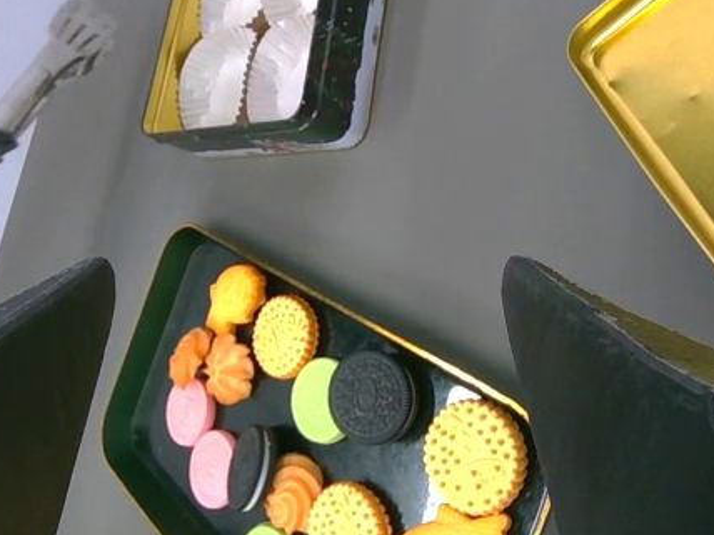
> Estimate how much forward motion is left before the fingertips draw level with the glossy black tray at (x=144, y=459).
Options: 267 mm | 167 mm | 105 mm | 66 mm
66 mm
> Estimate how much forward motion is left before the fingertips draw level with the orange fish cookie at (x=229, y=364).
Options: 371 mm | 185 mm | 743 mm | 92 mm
92 mm
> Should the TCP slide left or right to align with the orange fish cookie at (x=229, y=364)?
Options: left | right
left
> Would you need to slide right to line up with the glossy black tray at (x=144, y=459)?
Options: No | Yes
No
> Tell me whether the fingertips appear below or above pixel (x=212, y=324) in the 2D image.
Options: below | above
above
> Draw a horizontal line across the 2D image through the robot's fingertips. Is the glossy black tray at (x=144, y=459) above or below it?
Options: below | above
below
